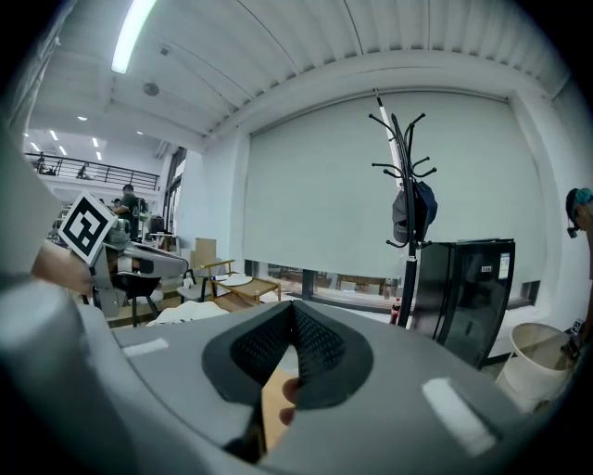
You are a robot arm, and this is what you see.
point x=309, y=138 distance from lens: 1.33 m.
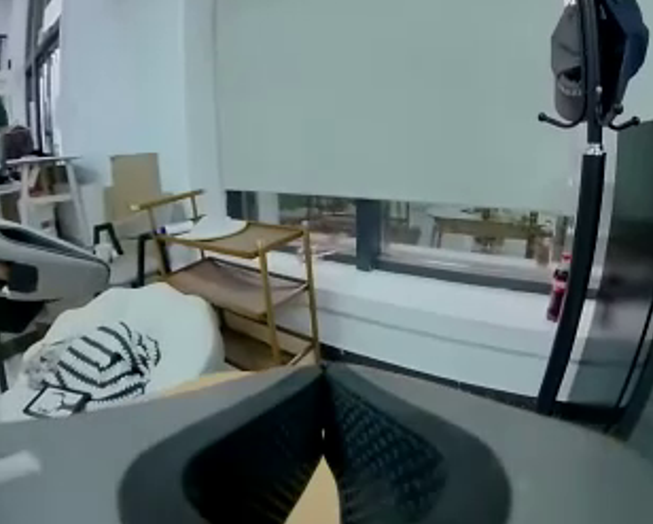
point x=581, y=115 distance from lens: 0.52 m.
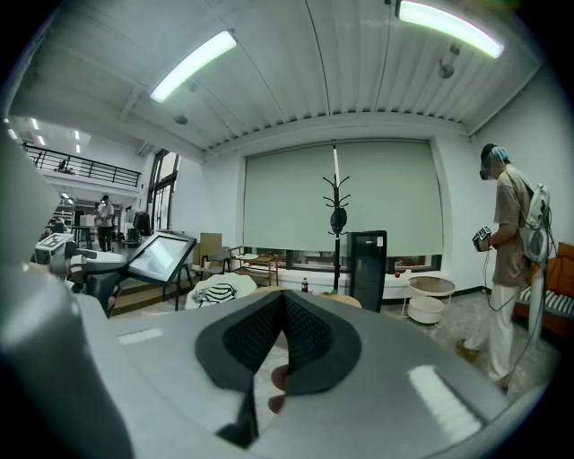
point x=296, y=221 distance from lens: 2.15 m.
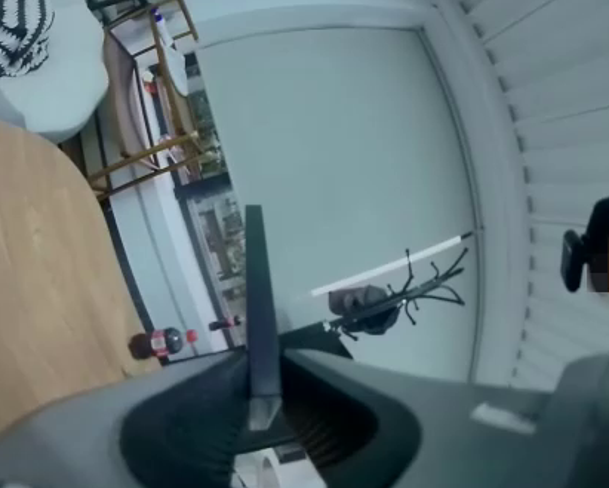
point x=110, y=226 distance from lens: 0.87 m.
